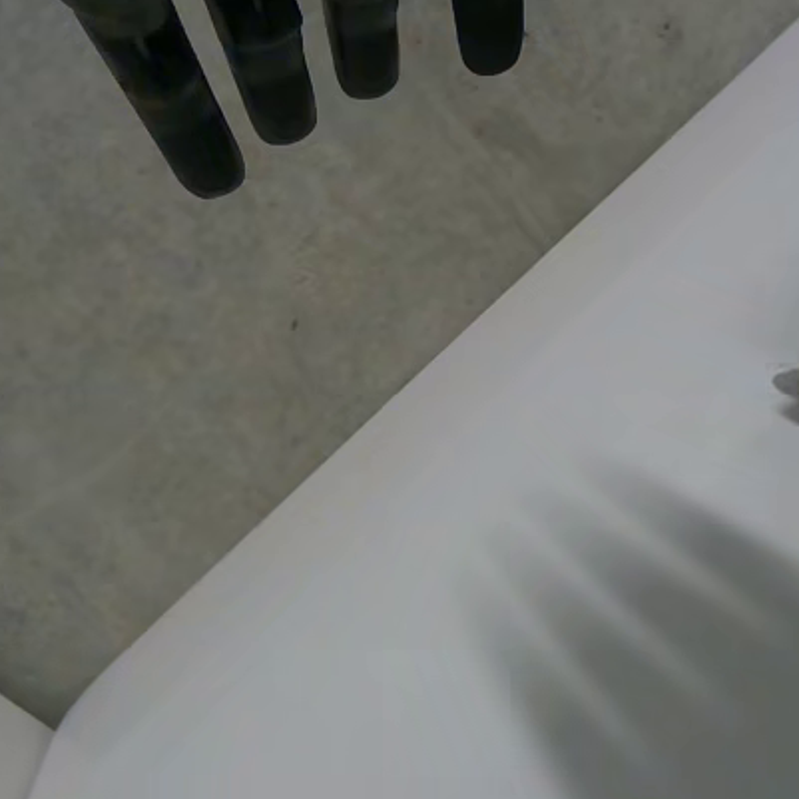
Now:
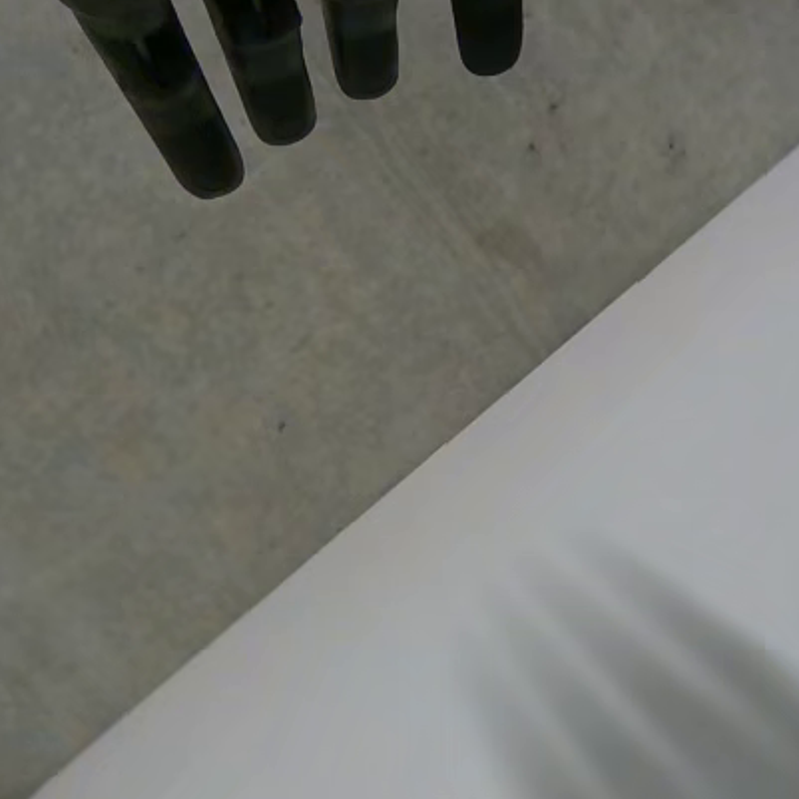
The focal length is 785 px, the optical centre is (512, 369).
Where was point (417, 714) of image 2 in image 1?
[450, 550]
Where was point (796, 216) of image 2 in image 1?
[794, 82]
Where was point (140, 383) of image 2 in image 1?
[154, 287]
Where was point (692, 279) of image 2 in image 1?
[693, 154]
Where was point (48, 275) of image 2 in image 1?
[54, 182]
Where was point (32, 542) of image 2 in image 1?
[63, 447]
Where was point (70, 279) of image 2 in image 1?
[76, 186]
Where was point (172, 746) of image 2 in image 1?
[215, 623]
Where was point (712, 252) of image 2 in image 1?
[711, 128]
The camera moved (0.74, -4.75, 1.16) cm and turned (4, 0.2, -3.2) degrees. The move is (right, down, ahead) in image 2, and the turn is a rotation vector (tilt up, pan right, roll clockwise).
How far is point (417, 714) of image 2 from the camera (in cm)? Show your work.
Same point in image 1: (450, 550)
Lens distortion: small
Without the rotation = (450, 550) rotated by (-4, -0.2, 3.2) degrees = (434, 605)
Shift in y = 605 - 714 = -109 px
Pixels from centre = 605 - 369 = 236 px
Depth = (focal length * move down - pixels from centre * move ahead) / shift = (785 * (-4.75) - 236 * 1.16) / (-109) = (-3728.75 - 273.76) / (-109) = -4002.51 / (-109) = 36.7 cm
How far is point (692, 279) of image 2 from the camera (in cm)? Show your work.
Same point in image 1: (693, 154)
Lens distortion: small
Without the rotation = (693, 154) rotated by (-4, -0.2, 3.2) degrees = (697, 222)
Shift in y = 222 - 279 = -57 px
Pixels from centre = 222 - 369 = -147 px
Depth = (focal length * move down - pixels from centre * move ahead) / shift = (785 * (-4.75) - (-147) * 1.16) / (-57) = (-3728.75 - (-170.52)) / (-57) = -3558.23 / (-57) = 62.4 cm
